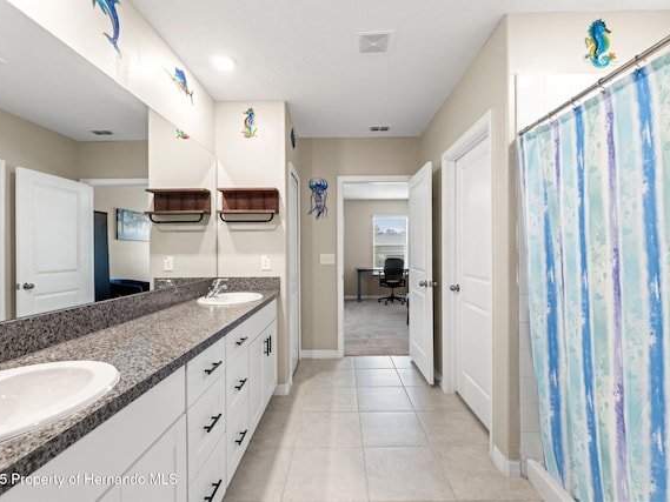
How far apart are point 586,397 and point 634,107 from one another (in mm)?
1030

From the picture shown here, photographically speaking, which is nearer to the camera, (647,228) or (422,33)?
(647,228)

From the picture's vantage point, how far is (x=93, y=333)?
1.39m

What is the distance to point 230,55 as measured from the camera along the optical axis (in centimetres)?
210

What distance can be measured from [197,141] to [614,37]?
8.46 feet

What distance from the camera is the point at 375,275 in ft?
26.2

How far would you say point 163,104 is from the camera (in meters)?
1.97

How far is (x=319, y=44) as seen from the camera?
6.45 ft

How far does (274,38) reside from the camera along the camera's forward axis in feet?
6.29

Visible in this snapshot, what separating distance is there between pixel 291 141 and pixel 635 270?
2.66 meters

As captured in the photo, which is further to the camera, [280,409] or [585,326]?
[280,409]

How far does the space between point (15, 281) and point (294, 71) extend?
6.43 feet

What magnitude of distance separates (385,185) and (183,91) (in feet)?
15.1

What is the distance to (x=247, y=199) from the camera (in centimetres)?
267

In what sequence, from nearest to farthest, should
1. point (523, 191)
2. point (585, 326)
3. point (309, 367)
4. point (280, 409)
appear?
1. point (585, 326)
2. point (523, 191)
3. point (280, 409)
4. point (309, 367)

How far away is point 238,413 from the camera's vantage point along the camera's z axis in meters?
1.68

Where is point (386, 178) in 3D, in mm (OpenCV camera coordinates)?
(578, -808, 3580)

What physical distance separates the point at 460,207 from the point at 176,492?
7.87ft

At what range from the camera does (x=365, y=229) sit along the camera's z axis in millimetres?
8050

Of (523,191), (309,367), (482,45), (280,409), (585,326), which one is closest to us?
(585,326)

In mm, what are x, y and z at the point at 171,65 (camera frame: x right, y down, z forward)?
(-1022, -1166, 2051)

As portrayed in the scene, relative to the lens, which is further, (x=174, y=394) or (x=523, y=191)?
(x=523, y=191)

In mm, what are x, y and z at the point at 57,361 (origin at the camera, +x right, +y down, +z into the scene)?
(-858, 342, 1019)
